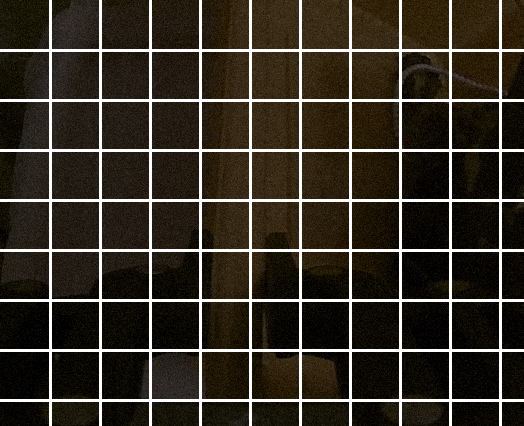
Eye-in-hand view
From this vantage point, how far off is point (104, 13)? Roughly 33.7 cm from the viewpoint.
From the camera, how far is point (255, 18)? 16.4 cm.
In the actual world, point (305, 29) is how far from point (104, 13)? Roughly 13.4 cm in a straight line.
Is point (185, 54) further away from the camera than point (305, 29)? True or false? true
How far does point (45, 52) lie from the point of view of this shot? Roughly 33.4 cm.
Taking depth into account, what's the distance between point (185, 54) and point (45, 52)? Estimated: 9.0 cm.
